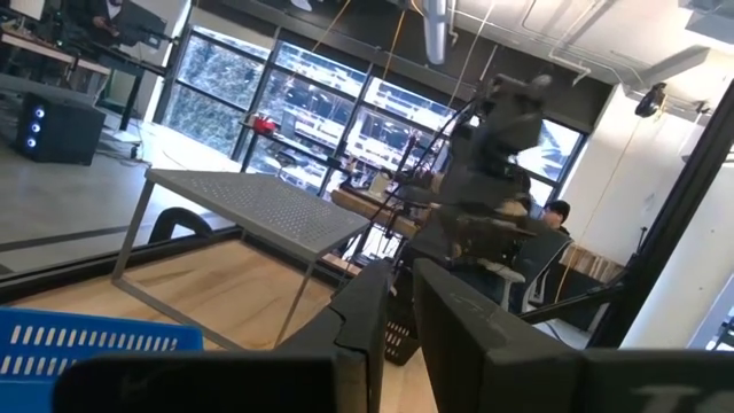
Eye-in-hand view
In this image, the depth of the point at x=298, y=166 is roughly 14.5ft.
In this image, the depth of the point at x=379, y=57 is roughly 13.6ft.
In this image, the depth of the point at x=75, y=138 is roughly 10.5ft.
